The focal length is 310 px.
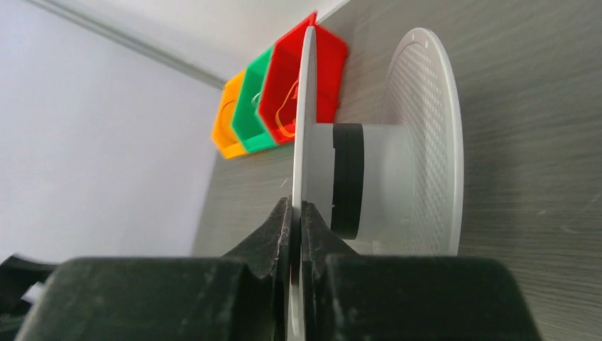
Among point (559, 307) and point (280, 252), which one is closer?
point (280, 252)

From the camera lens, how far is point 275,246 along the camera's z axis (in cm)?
8.8

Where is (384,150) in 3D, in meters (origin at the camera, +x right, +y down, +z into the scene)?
(0.048, -0.012, 0.179)

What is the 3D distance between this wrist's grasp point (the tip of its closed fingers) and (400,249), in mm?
74

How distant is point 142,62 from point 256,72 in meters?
0.45

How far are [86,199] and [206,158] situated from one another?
1.084 ft

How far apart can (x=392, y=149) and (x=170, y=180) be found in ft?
2.78

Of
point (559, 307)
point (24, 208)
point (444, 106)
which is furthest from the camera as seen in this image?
point (24, 208)

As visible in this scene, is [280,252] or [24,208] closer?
[280,252]

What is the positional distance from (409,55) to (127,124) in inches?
34.14

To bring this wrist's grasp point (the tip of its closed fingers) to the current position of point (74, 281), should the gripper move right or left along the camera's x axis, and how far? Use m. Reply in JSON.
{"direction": "left", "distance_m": 0.021}

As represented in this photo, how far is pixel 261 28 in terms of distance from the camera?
0.72 metres

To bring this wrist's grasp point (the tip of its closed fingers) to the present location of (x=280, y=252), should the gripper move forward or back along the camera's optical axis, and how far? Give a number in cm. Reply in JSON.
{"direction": "back", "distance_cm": 6.6}

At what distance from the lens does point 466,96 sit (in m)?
0.29

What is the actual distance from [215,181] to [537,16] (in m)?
0.78

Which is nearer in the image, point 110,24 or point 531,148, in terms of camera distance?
point 531,148

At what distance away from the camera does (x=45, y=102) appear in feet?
2.46

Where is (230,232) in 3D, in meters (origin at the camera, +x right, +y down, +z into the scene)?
(-0.161, 0.136, 0.683)

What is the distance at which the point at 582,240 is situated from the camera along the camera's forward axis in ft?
0.64

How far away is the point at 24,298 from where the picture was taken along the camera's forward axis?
0.43m

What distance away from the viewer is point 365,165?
0.580 ft

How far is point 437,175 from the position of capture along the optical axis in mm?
139

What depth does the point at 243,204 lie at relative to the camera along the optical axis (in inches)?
25.99

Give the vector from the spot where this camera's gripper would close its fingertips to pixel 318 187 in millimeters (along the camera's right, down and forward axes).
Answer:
(12, -8, 24)

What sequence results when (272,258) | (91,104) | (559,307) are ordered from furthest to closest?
(91,104) → (559,307) → (272,258)

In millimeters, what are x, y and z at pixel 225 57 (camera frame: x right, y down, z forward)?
(-224, -329, 886)

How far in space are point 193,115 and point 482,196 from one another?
87.2 cm
